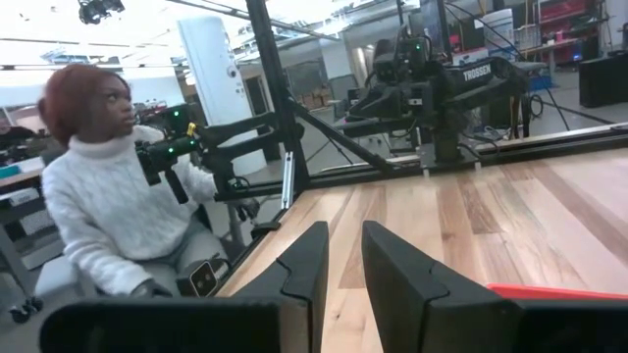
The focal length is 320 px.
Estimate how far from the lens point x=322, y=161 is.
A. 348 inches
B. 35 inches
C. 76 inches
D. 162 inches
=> B. 35 inches
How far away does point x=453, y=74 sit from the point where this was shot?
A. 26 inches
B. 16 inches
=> A. 26 inches
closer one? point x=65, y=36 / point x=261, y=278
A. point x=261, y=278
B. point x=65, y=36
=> A. point x=261, y=278
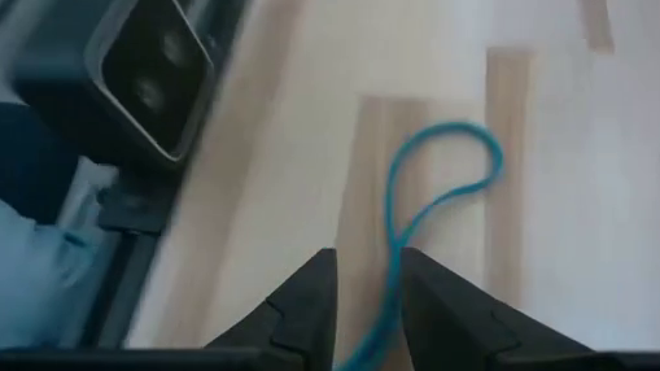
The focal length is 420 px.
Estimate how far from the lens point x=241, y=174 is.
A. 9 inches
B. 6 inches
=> B. 6 inches
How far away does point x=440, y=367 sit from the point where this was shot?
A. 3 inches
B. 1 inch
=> A. 3 inches
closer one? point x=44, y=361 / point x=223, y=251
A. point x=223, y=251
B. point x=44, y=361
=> B. point x=44, y=361
